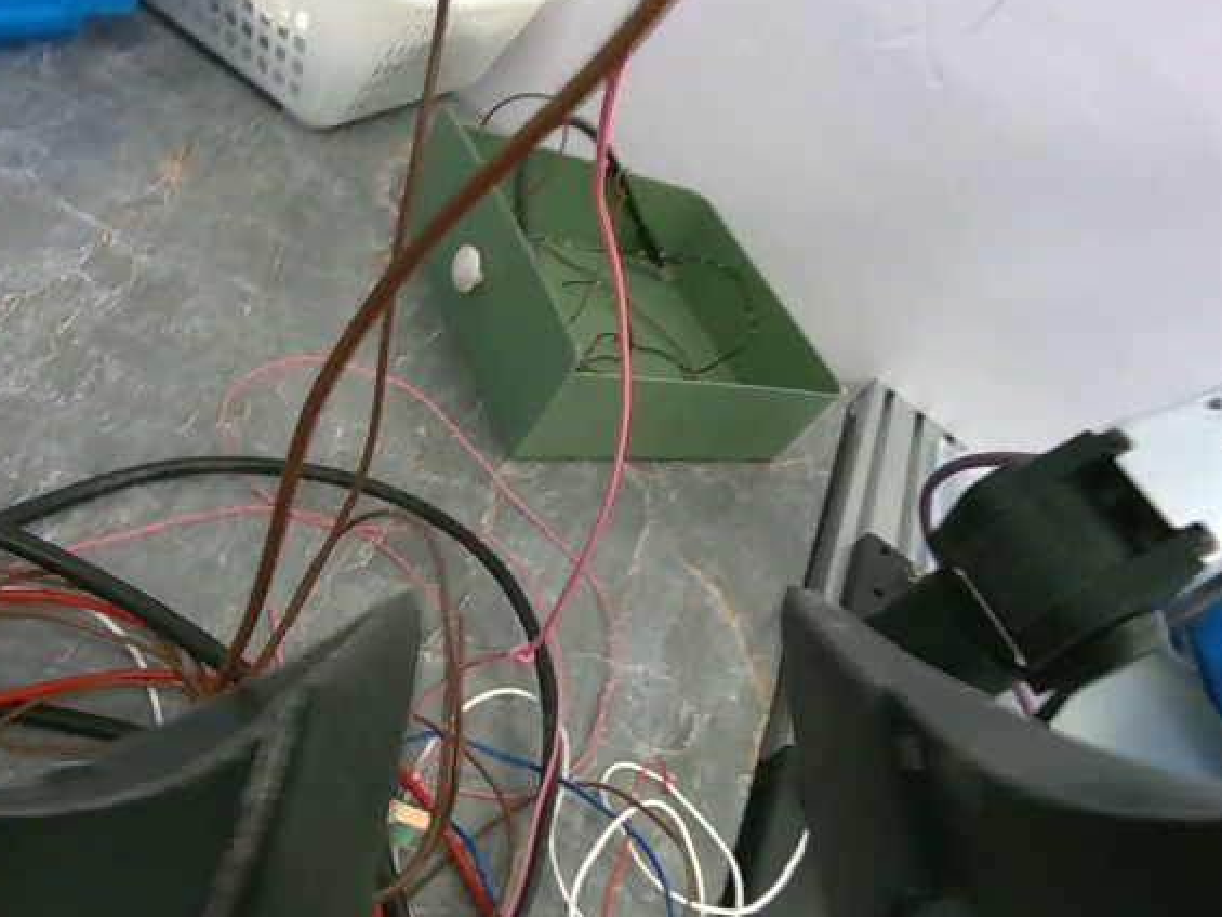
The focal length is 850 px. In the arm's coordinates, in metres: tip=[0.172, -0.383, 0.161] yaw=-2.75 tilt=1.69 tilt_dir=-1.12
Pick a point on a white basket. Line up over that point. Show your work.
White basket: at (340, 52)
Going straight down, the gripper lands at: (355, 911)
Gap right in the picture ≈ -0.115 m
Gap up in the picture ≈ 0.381 m
Picture right, in the arm's axes = (cos(yaw), sin(yaw)) = (cos(-2.75), sin(-2.75)) = (-0.924, -0.382)
Picture up, in the arm's axes = (-sin(yaw), cos(yaw)) = (0.382, -0.924)
Move = gap right * picture right + gap up * picture up = -0.115 * (-0.924, -0.382) + 0.381 * (0.382, -0.924) = (0.252, -0.308) m
Target = tip + move = (0.172, -0.383) + (0.252, -0.308) = (0.424, -0.691) m
Length of the move = sqrt(0.252^2 + (-0.308)^2) = 0.398 m
Lined up already (within 0.02 m)? 0.398 >= 0.02, so no
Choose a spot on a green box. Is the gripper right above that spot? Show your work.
Green box: at (742, 399)
Going straight down, the gripper lands at: (355, 911)
Gap right in the picture ≈ 0.125 m
Gap up in the picture ≈ 0.251 m
Picture right, in the arm's axes = (cos(yaw), sin(yaw)) = (cos(-2.75), sin(-2.75)) = (-0.924, -0.382)
Picture up, in the arm's axes = (-sin(yaw), cos(yaw)) = (0.382, -0.924)
Move = gap right * picture right + gap up * picture up = 0.125 * (-0.924, -0.382) + 0.251 * (0.382, -0.924) = (-0.020, -0.280) m
Target = tip + move = (0.172, -0.383) + (-0.020, -0.280) = (0.152, -0.663) m
Length of the move = sqrt((-0.020)^2 + (-0.280)^2) = 0.281 m
Lined up (within 0.02 m)? 0.281 >= 0.02, so no
